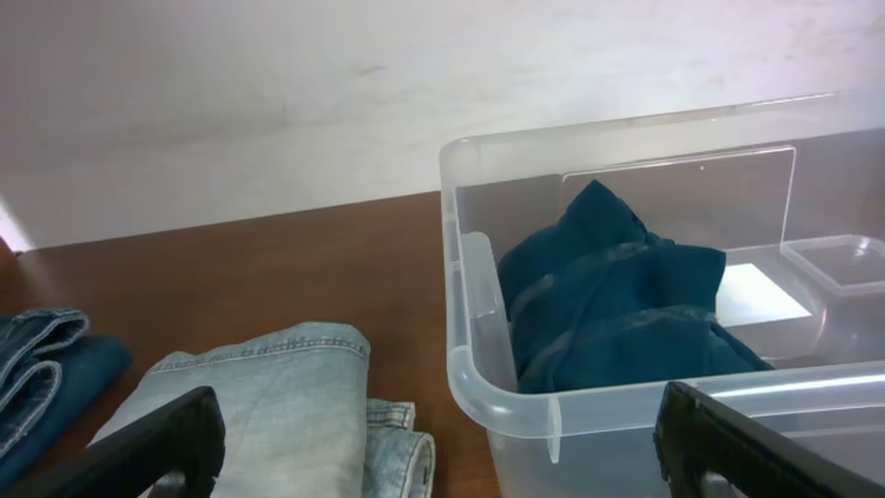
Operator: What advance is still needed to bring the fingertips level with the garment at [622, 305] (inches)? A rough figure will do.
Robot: 6 in
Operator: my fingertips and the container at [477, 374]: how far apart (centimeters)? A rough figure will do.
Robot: 5 cm
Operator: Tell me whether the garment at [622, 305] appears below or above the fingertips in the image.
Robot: above
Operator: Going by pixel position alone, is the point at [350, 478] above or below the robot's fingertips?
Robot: below
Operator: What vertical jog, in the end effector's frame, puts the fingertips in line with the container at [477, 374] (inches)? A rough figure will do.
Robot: 1 in down
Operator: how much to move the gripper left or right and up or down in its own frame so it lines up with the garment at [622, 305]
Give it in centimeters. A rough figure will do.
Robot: 11 cm to the right, 7 cm down
